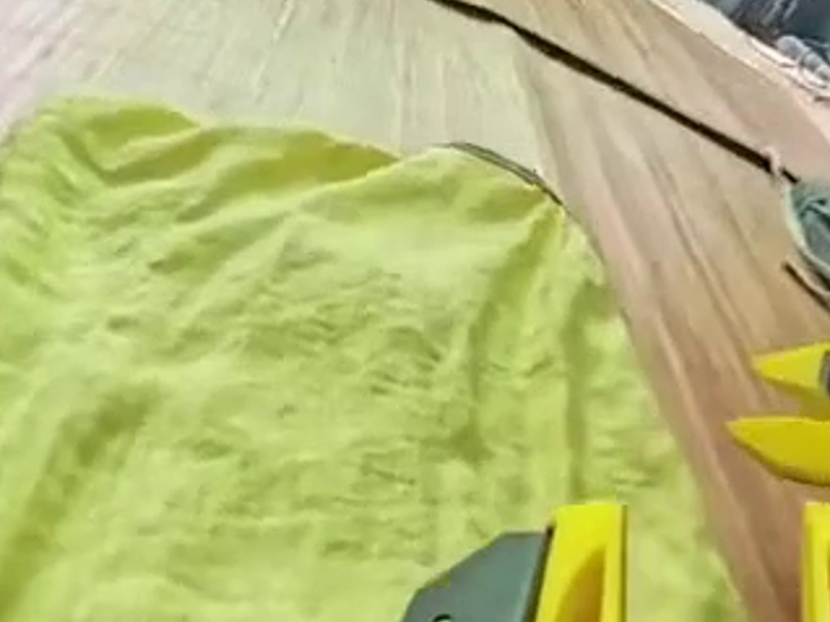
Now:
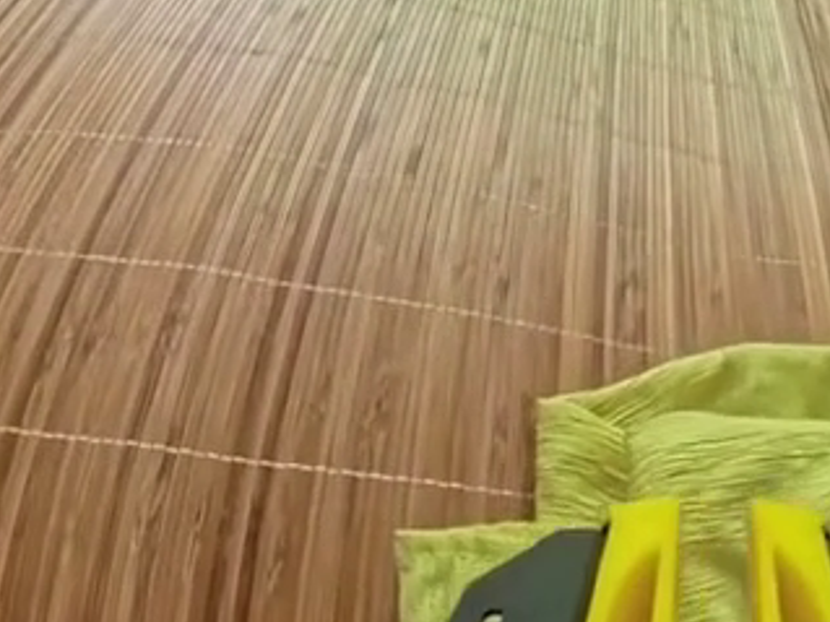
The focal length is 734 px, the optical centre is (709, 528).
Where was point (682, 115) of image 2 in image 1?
[455, 121]
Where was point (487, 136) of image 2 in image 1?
[342, 111]
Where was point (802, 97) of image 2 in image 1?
[531, 123]
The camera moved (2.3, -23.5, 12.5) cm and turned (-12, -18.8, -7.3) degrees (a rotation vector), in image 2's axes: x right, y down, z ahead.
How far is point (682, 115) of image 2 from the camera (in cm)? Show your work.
Match in image 1: (455, 121)
Lens distortion: too large to triangulate
Estimated depth: about 34.8 cm
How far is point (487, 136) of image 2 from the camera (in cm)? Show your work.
Match in image 1: (342, 111)
Lens distortion: too large to triangulate
Estimated depth: about 29.1 cm
